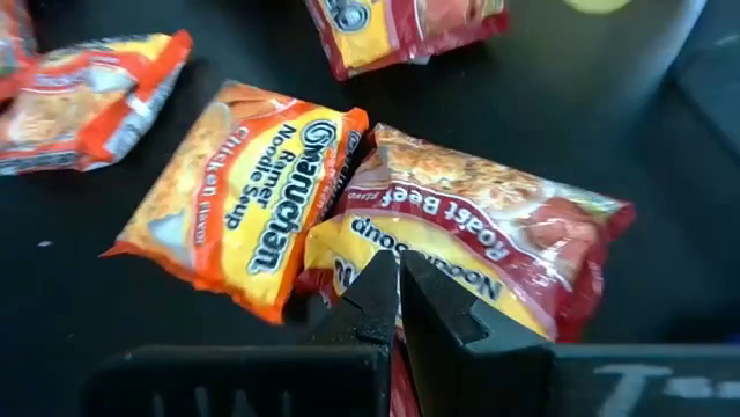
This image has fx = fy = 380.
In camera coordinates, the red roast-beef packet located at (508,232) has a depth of 16 centimeters.
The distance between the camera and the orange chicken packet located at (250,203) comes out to 19 centimeters.
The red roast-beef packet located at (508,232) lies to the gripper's right.
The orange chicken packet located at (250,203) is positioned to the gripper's left.
